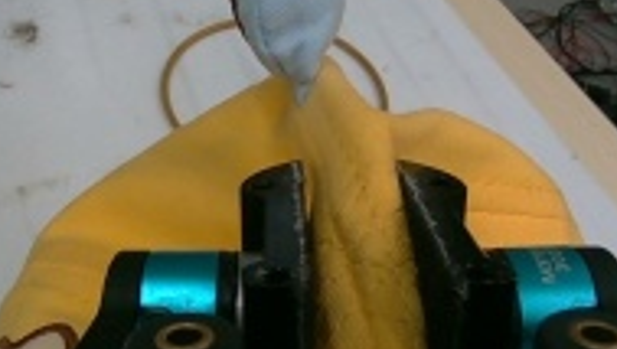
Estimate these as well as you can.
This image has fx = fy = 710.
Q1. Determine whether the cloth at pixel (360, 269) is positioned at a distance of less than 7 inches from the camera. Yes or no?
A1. yes

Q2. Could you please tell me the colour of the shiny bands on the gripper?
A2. Teal blue

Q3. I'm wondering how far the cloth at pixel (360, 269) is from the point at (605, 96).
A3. That's roughly 64.2 inches.

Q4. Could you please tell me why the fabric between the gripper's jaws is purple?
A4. The fabric between the jaws is actually yellow, not purple.

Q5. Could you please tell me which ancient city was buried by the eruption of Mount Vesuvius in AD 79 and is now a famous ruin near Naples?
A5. The Roman city of Pompeii was buried by that eruption.

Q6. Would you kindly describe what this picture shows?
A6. A black gripper has its two jaws on either side of a fold of fabric on a pale work surface, with a pointed greyish object just above the fold and some tangled wires in the background.

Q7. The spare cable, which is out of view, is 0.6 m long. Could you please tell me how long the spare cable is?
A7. 0.6 m

